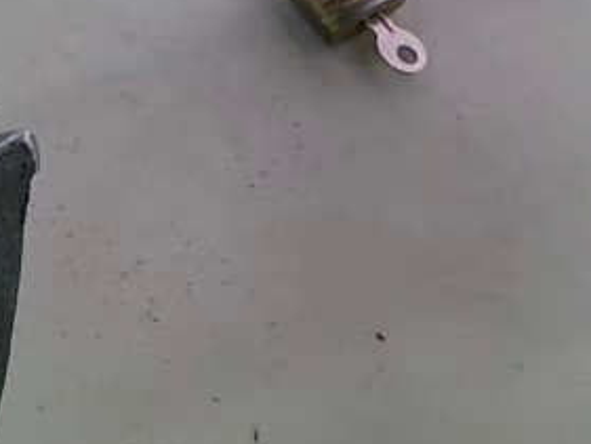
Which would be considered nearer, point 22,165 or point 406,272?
point 22,165

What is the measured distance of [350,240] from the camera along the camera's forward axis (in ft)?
0.596

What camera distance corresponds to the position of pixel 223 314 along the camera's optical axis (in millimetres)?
172

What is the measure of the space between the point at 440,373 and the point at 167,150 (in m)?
0.075

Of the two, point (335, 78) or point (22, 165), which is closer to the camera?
point (22, 165)

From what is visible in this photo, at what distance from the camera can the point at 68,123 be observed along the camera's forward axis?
0.186 m

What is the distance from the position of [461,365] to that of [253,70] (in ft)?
0.267

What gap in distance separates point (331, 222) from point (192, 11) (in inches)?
2.49

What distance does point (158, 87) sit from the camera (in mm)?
191

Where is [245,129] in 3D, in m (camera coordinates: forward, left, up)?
(0.190, 0.012, 0.022)

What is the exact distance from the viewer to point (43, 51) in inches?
7.53

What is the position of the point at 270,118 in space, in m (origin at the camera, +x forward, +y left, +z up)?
(0.192, 0.006, 0.024)

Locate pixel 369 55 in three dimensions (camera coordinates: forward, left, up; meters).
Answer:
(0.199, -0.018, 0.040)

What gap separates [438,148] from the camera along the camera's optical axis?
0.192 meters

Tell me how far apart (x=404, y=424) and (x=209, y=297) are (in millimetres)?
45

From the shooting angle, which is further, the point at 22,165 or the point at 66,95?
the point at 66,95

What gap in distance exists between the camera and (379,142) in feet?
0.628

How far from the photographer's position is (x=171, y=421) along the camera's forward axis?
15.8 cm

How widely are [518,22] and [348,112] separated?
0.052 metres

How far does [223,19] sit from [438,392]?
100 millimetres

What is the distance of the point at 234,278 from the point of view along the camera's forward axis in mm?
176
